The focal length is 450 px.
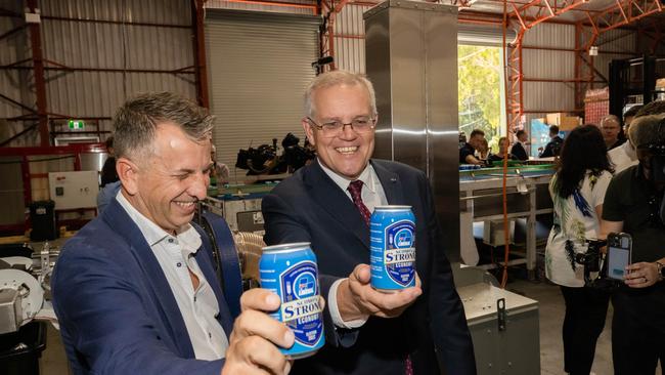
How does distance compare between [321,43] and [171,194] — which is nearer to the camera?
[171,194]

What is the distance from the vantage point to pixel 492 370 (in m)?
2.38

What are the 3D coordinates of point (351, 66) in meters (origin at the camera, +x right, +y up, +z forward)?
(0.50, 3.18, 11.77)

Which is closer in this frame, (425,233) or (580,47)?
(425,233)

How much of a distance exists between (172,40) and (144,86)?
125 centimetres

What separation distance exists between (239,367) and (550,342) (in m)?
3.89

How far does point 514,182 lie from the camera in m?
5.12

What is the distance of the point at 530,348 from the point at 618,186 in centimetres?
99

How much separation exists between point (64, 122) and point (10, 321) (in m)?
9.02

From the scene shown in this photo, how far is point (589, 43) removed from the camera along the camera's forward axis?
48.4 feet

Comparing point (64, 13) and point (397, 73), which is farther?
point (64, 13)

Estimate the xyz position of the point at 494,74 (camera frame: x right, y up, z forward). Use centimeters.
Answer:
(549, 383, 1516)

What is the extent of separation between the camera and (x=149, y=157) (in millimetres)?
1069

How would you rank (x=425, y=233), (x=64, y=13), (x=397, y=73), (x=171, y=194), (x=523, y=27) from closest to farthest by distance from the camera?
1. (x=171, y=194)
2. (x=425, y=233)
3. (x=397, y=73)
4. (x=64, y=13)
5. (x=523, y=27)

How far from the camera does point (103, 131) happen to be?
9.84m

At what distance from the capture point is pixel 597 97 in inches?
364

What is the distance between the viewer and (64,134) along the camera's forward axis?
9.49 metres

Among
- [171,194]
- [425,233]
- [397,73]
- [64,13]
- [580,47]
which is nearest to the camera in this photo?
[171,194]

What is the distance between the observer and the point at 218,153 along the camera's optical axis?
33.0ft

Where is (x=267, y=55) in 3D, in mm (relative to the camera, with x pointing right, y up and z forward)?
(-1497, 3029, 10320)

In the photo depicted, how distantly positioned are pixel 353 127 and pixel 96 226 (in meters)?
0.80

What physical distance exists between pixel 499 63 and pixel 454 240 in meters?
13.9

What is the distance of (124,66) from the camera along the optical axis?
9.89 m
